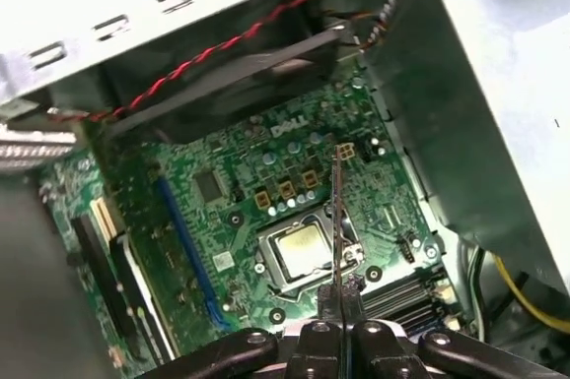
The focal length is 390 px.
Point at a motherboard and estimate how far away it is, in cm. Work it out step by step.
Position in the image: (209, 230)
Opposite edges: (80, 273), (413, 189)
Apparent size = √((413 - 80)² + (273 - 189)²) = 343 px
Actual size ≈ 24.6 cm
Depth = focal length · actual size / apparent size = 390 · 24.6 / 343 = 28.0 cm
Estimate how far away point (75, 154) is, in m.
0.280
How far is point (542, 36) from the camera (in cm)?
13.9
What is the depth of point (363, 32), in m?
0.240
